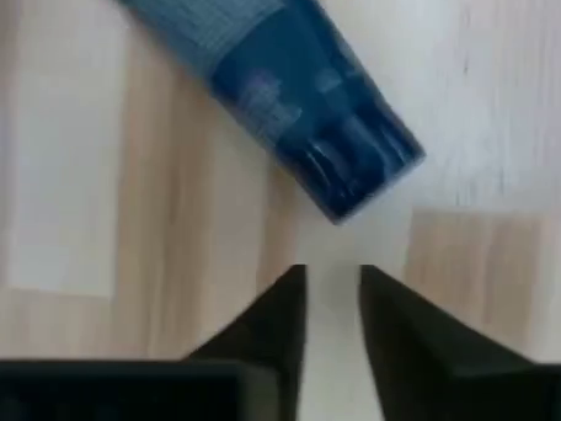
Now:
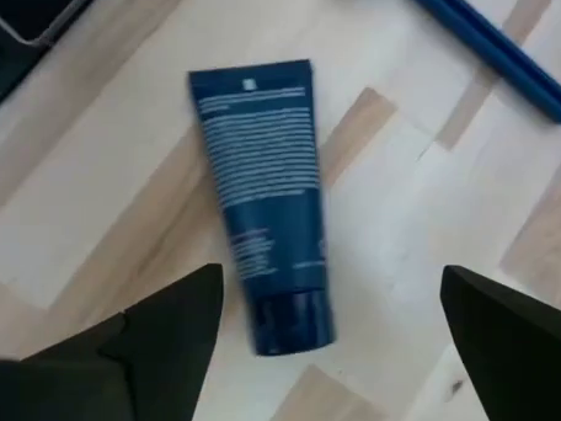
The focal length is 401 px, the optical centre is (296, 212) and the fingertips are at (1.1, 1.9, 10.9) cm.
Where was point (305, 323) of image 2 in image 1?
[373, 141]
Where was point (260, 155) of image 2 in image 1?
out of view
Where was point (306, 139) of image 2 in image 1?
out of view
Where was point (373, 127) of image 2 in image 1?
out of view
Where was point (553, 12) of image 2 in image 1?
out of view
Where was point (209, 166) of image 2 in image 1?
[174, 53]
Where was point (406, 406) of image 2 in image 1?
out of view
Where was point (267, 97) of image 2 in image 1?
out of view
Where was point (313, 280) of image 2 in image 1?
[356, 93]
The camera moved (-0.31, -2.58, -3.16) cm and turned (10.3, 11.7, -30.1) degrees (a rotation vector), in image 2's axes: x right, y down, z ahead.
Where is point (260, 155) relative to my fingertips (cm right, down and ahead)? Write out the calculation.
Same point in image 1: out of view, so can't triangulate
Depth by eye ≈ 13.2 cm
Right of the camera = (x - centre x) · depth / focal length = (260 - 296) · 13.2 / 401 = -1.2 cm
Down from the camera = (y - centre y) · depth / focal length = (155 - 212) · 13.2 / 401 = -1.9 cm
Offset = (right, down, depth) - fingertips = (-1.2, -1.9, 13.2) - (1.1, 1.9, 10.9) = (-2.3, -3.8, 2.3) cm
If I closed now, would that point be between the fingertips? no
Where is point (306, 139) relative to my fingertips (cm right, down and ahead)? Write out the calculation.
Same point in image 1: out of view, so can't triangulate
Depth by eye ≈ 13.8 cm
Right of the camera = (x - centre x) · depth / focal length = (306 - 296) · 13.8 / 401 = 0.3 cm
Down from the camera = (y - centre y) · depth / focal length = (139 - 212) · 13.8 / 401 = -2.5 cm
Offset = (right, down, depth) - fingertips = (0.3, -2.5, 13.8) - (1.1, 1.9, 10.9) = (-0.8, -4.4, 2.9) cm
If I closed now, would that point be between the fingertips? no
